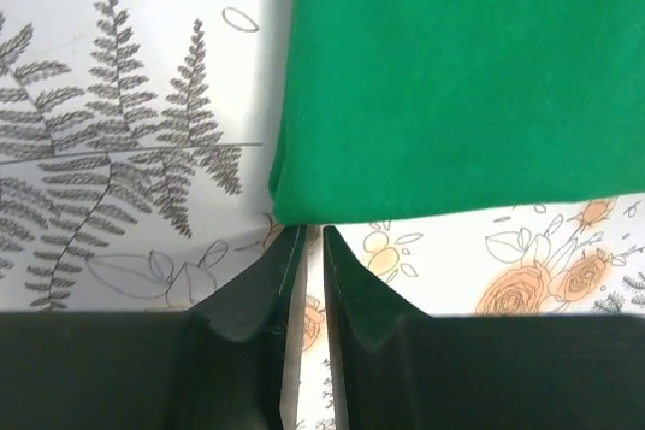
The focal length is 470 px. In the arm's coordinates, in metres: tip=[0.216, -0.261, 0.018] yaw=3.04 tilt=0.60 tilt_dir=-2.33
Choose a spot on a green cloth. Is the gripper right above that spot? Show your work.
Green cloth: pixel (499, 46)
Spot straight below the gripper: (309, 232)
Offset right in the picture ≈ 0.063 m
Offset up in the picture ≈ 0.056 m
Picture right, in the arm's axes = (cos(yaw), sin(yaw)) = (cos(3.04), sin(3.04)) = (-0.995, 0.101)
Picture up, in the arm's axes = (-sin(yaw), cos(yaw)) = (-0.101, -0.995)
Move = offset right * picture right + offset up * picture up = 0.063 * (-0.995, 0.101) + 0.056 * (-0.101, -0.995) = (-0.068, -0.049) m
Target = tip + move = (0.216, -0.261) + (-0.068, -0.049) = (0.148, -0.310) m
Distance to move = sqrt((-0.068)^2 + (-0.049)^2) = 0.084 m
Lined up (within 0.02 m)? 0.084 >= 0.02, so no
